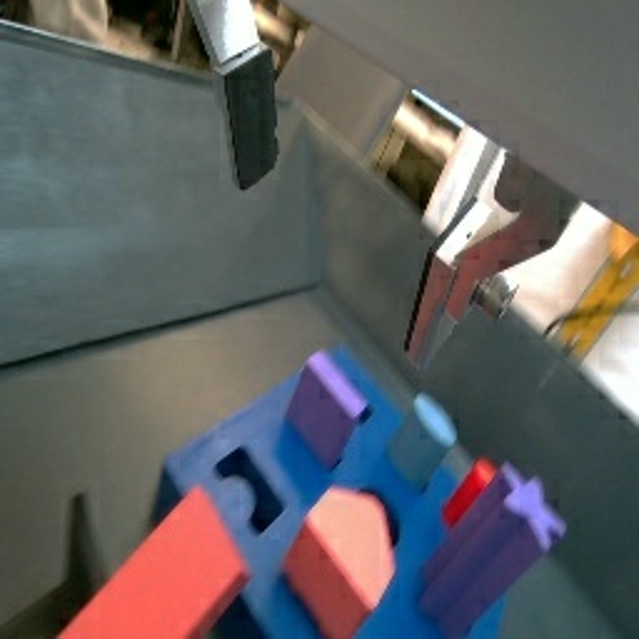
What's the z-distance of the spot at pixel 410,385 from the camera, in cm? That's 53.6 centimeters.
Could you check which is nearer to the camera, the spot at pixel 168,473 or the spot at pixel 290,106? the spot at pixel 168,473
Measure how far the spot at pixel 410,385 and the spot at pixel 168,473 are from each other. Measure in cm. Around 35.7 centimeters, point to point.
